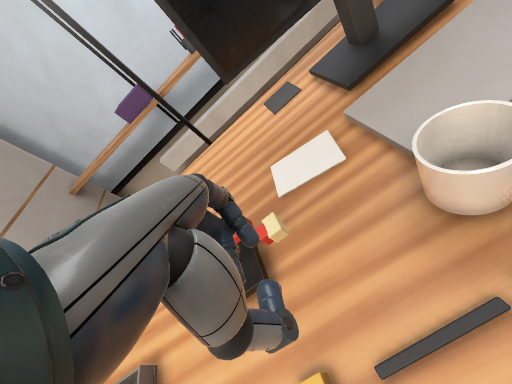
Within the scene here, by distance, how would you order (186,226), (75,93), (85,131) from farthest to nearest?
(85,131), (75,93), (186,226)

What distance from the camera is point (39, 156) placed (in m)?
2.15

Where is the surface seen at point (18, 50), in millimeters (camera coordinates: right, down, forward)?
(-1808, -1077, 1679)

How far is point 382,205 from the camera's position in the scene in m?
0.33

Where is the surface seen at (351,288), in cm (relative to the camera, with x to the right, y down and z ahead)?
(12.8, 12.9, 29.6)

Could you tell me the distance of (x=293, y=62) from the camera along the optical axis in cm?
237.1

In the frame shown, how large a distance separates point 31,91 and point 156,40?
112.4 cm

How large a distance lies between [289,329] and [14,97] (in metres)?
2.79

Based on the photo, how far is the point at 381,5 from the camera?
55.2 cm

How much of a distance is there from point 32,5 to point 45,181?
1278 mm

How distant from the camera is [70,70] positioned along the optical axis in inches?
72.28

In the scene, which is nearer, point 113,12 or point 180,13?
point 180,13

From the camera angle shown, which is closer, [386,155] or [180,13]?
[386,155]

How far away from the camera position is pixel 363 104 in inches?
16.76

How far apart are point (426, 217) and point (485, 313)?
4.41 inches

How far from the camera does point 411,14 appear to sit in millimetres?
466

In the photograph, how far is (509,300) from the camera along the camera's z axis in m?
0.21

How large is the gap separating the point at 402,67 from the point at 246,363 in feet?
1.88

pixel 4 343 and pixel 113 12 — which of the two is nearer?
pixel 4 343

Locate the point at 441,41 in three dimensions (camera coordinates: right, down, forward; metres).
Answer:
(0.327, -0.265, 0.389)

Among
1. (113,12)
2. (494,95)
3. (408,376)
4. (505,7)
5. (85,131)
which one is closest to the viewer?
(408,376)

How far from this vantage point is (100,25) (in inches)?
68.00

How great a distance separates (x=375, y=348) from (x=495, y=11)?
0.54m
